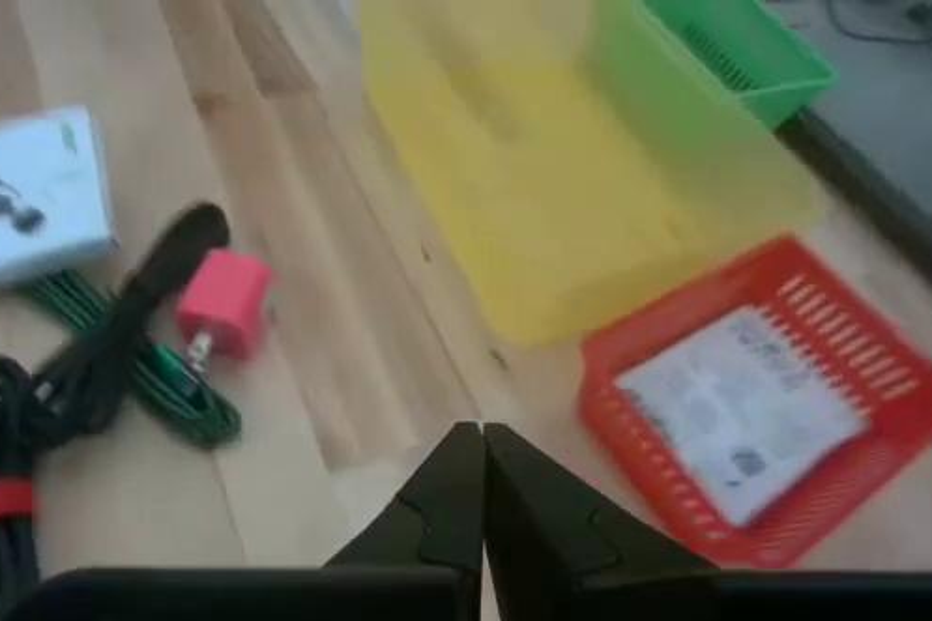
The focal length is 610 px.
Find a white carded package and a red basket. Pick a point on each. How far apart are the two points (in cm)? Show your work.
White carded package: at (747, 414), depth ≈ 29.9 cm
Red basket: at (910, 403), depth ≈ 29.1 cm
Offset across the image ≈ 7.5 cm
Depth offset = 29.9 − 29.1 = 0.8 cm
Straight-line distance = √(offset across the image² + depth offset²) = √(7.5² + 0.8²) = 7.5 cm
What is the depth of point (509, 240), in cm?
36.6
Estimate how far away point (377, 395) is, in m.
0.300
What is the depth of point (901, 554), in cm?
29.2
